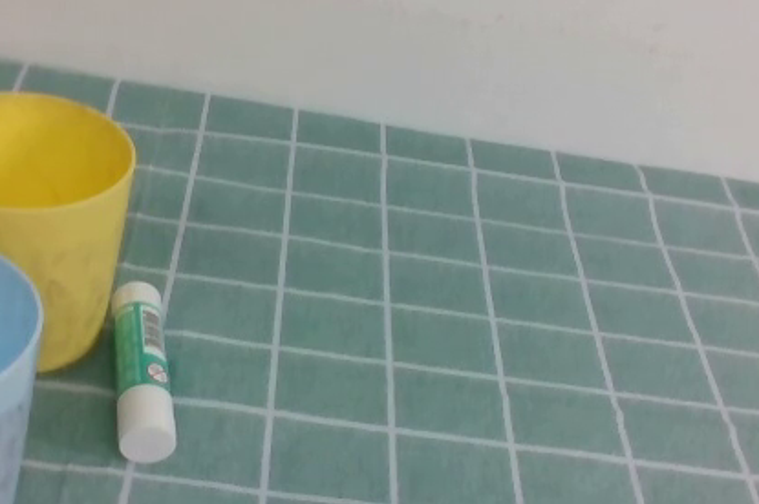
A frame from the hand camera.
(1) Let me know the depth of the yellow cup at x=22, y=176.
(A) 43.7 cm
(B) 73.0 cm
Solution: (A)
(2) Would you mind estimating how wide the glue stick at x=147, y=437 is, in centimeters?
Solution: 1.9 cm
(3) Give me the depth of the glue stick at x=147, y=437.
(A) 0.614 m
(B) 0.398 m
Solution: (B)
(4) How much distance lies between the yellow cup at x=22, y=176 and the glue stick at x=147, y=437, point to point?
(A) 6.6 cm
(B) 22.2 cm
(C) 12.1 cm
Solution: (C)
